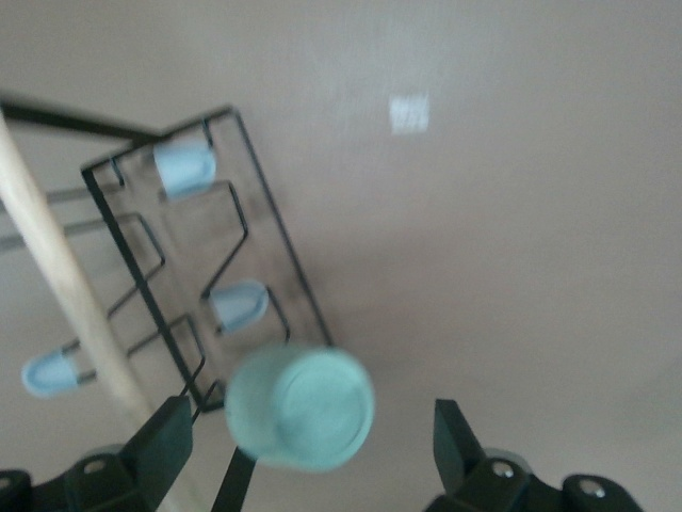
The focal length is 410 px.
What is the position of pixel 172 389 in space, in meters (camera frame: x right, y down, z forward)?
(-0.155, 0.119, 0.370)

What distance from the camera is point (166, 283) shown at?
35.0 cm

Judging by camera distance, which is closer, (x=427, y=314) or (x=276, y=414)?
(x=276, y=414)

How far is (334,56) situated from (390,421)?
1.028ft

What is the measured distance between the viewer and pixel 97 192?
32.8 cm

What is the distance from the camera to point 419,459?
0.382 metres

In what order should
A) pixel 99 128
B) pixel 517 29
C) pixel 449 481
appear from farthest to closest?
pixel 517 29 → pixel 99 128 → pixel 449 481

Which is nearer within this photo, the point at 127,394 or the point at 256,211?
the point at 127,394

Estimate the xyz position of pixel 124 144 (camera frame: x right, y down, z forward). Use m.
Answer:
(-0.174, -0.090, 0.325)

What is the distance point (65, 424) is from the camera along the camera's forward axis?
37.7cm

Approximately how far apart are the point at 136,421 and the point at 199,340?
185 mm

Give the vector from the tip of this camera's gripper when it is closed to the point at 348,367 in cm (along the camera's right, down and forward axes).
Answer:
(1.3, -0.5, 4.0)

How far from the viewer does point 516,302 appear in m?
0.351

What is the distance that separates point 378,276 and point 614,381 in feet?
0.766

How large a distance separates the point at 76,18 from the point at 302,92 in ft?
0.581

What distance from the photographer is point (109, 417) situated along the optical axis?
0.376 metres

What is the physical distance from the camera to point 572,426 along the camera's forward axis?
0.375 m

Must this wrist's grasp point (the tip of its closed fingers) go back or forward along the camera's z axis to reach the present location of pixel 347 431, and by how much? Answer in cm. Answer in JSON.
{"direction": "forward", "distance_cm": 3.7}

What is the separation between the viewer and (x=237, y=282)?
0.349 m

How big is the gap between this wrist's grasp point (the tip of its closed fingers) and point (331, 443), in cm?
4.7

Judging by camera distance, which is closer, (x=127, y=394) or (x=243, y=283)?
(x=127, y=394)

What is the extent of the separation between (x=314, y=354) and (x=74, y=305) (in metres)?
0.105

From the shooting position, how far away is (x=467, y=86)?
0.316 metres

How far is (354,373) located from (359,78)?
0.225 m

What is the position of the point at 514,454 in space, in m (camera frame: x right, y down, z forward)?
(0.159, 0.184, 0.381)

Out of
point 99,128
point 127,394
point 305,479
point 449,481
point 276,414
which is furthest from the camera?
point 305,479

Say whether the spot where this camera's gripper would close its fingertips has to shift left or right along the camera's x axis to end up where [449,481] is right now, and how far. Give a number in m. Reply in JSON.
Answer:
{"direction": "right", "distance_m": 0.043}
